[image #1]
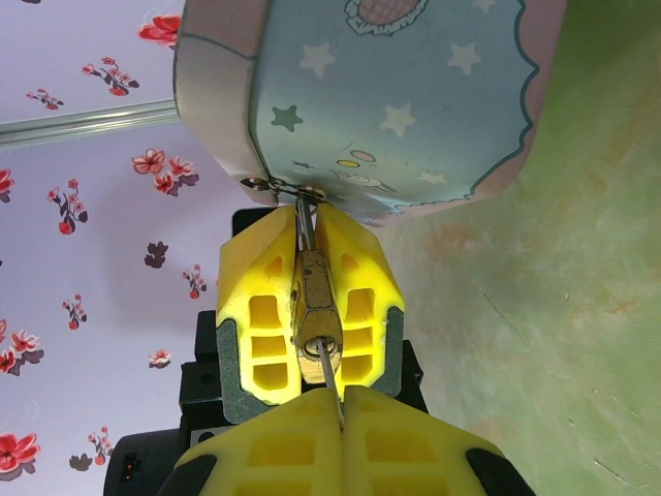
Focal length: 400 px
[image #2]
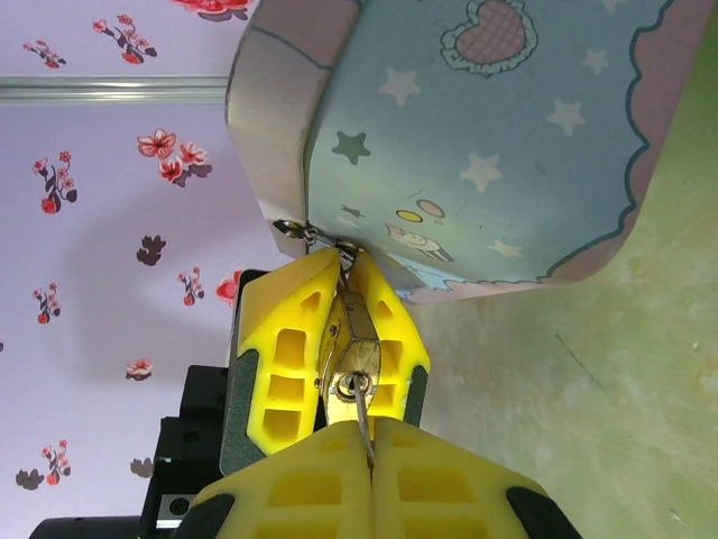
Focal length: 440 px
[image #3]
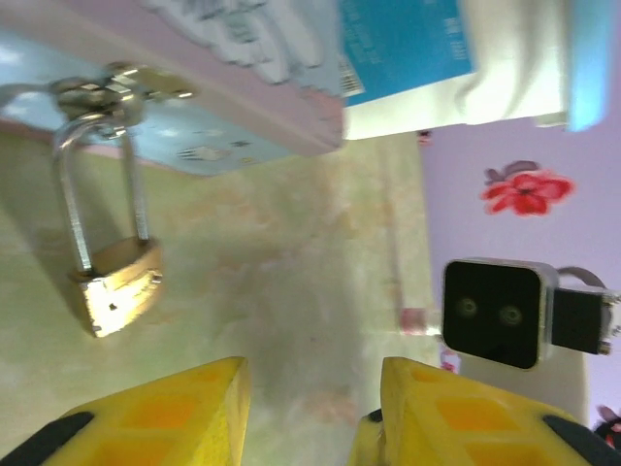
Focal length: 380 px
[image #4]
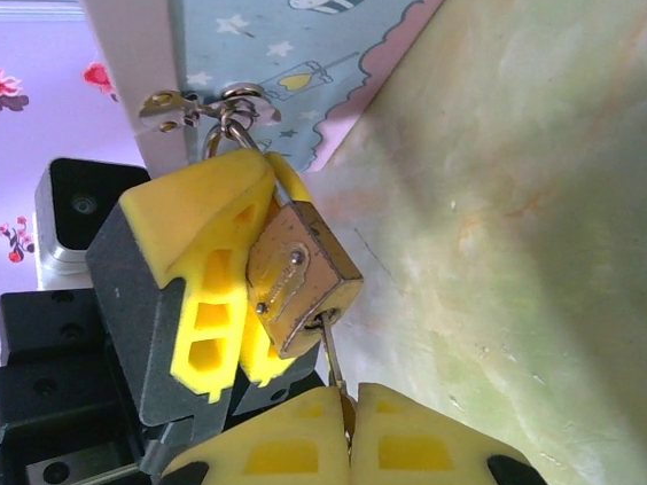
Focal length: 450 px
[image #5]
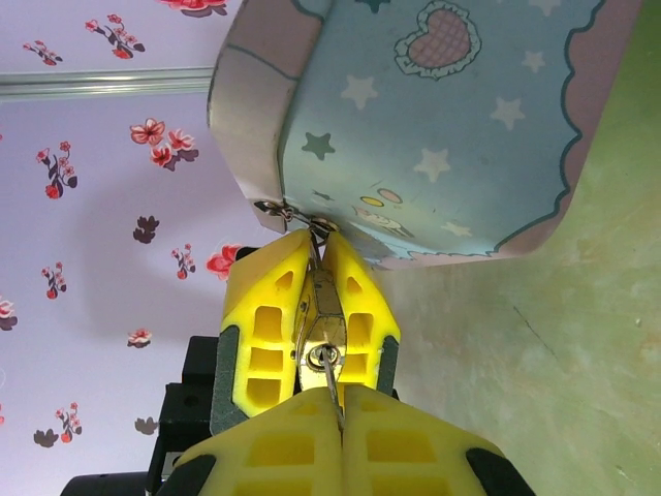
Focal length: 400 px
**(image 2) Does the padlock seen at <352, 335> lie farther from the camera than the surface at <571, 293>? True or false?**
false

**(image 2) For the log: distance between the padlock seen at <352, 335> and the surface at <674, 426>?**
4.2 inches

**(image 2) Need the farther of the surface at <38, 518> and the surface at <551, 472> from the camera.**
the surface at <38, 518>

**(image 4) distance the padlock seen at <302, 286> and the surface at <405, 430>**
1.6 inches

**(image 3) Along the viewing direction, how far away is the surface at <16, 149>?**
4.7 inches

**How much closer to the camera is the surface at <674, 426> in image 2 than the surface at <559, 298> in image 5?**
1.2 inches

